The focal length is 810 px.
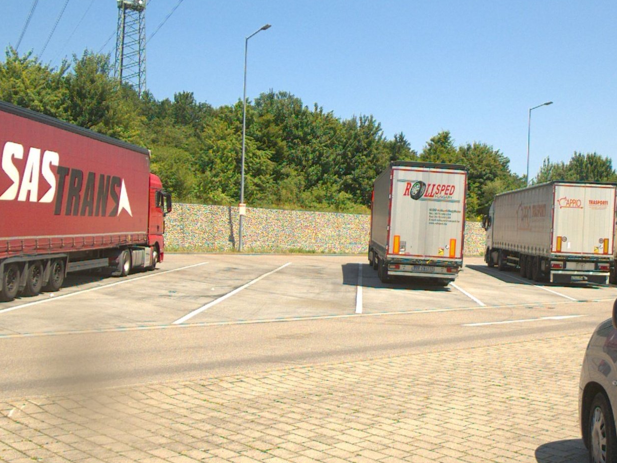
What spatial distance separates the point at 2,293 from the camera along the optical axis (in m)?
17.9

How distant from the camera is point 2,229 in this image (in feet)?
57.0

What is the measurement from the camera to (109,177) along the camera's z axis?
24296mm

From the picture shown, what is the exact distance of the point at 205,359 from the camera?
1059cm

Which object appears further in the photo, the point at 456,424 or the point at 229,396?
the point at 229,396

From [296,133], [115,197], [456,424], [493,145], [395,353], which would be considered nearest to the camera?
[456,424]

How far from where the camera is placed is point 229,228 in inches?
1917

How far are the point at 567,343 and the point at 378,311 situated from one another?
25.9 feet

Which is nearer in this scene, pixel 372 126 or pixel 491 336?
pixel 491 336

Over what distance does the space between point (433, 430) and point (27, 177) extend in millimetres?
14495

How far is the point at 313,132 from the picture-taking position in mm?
57733

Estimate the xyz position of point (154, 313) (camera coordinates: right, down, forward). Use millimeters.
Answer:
(-3171, 1631, 17085)

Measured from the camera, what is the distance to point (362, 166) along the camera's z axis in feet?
199

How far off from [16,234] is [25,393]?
34.8 ft

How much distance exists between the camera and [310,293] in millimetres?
23610

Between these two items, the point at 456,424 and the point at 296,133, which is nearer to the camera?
the point at 456,424

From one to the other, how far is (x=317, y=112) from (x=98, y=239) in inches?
1465

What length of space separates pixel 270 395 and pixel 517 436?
2348 mm

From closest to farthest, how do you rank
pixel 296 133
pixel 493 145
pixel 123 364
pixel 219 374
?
1. pixel 219 374
2. pixel 123 364
3. pixel 296 133
4. pixel 493 145

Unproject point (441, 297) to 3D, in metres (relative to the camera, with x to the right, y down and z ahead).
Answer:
(4.00, 1.88, 24.06)

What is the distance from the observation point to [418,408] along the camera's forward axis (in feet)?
23.3

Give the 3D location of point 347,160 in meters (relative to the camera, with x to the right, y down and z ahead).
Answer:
(2.91, -4.95, 59.76)

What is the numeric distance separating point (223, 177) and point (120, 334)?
38.3m
